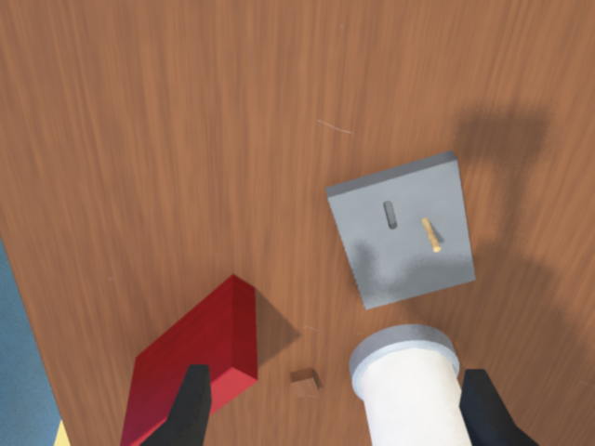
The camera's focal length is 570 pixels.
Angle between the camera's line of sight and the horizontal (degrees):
52 degrees
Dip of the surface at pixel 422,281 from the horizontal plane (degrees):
0 degrees
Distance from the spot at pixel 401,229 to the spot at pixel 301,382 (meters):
0.173 metres
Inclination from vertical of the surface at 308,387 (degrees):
90 degrees
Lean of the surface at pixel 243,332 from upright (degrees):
0 degrees
